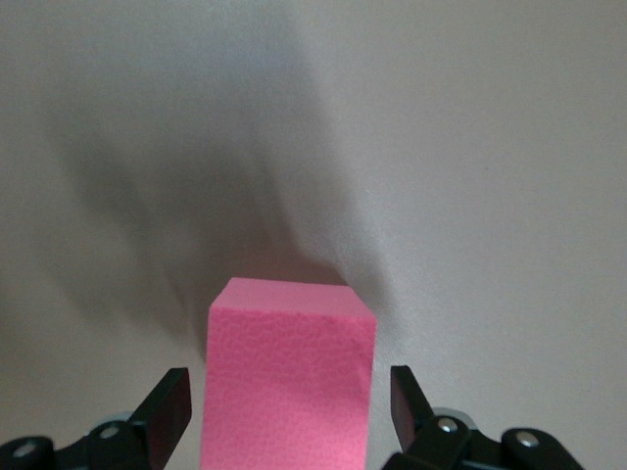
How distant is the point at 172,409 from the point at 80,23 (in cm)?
17.1

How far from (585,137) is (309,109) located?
142mm

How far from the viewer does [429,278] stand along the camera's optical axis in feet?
0.627

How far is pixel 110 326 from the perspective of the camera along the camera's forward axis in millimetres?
181

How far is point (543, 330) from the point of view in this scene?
0.649 feet

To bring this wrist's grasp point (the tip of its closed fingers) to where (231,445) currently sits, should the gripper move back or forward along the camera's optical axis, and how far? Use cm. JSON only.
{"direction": "back", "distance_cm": 3.5}

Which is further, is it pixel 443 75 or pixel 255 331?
pixel 443 75

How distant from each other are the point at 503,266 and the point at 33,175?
9.11 inches

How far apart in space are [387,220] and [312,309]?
0.241 feet

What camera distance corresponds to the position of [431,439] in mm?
101

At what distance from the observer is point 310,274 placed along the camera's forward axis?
7.34 inches

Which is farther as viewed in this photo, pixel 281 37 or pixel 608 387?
pixel 608 387

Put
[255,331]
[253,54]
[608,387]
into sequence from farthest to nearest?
[608,387], [253,54], [255,331]

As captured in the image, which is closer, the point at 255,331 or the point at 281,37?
the point at 255,331

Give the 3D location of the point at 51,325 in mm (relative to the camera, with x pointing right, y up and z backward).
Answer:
(-126, -42, -179)

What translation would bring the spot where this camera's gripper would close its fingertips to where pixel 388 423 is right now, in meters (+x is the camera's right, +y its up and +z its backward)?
(0.048, -0.037, -0.031)

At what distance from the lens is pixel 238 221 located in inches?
7.16

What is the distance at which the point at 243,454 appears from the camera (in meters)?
0.129

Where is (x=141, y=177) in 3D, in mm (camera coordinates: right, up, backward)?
(-82, 28, -177)

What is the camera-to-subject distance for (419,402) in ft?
0.395

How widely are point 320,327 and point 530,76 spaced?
16.4 cm

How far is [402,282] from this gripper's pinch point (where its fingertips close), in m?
0.070

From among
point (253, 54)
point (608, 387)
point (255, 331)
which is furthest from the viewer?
point (608, 387)

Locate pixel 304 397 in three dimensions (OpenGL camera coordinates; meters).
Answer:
(-0.004, -0.055, -0.129)

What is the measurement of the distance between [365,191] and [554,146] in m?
0.100

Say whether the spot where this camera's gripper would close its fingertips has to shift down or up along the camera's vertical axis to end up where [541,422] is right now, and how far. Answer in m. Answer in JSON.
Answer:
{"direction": "down", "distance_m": 0.040}

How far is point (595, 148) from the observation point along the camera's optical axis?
0.632 ft
